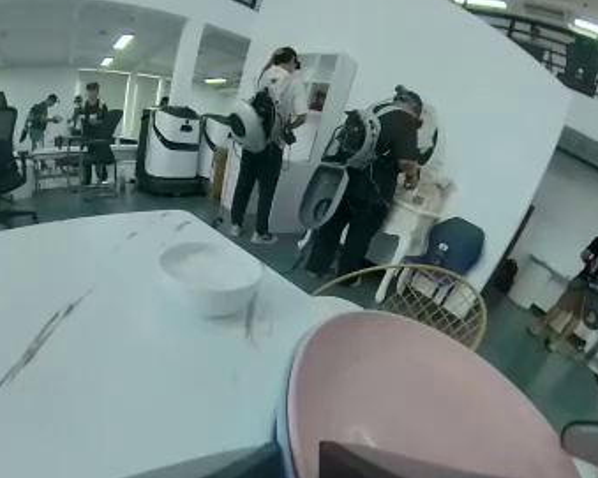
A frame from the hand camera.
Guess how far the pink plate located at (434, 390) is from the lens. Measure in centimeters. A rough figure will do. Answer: 15
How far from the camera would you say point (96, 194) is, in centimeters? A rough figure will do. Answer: 268
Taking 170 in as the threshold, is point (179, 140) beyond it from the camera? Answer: no
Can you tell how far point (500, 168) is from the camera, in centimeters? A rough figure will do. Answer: 171
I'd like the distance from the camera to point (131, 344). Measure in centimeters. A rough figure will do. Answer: 18
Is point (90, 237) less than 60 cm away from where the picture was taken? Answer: yes
